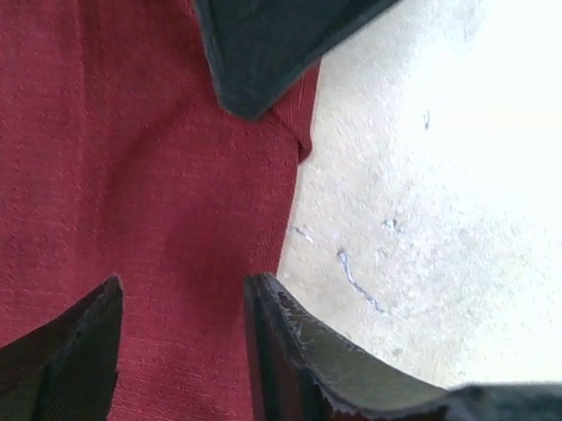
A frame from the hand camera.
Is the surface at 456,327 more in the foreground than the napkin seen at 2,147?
Nope
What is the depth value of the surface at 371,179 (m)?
0.178m
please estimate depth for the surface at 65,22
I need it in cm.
15.5cm
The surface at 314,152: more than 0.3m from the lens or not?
Nope
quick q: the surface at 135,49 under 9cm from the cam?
Nope
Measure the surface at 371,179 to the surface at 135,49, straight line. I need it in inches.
3.5in
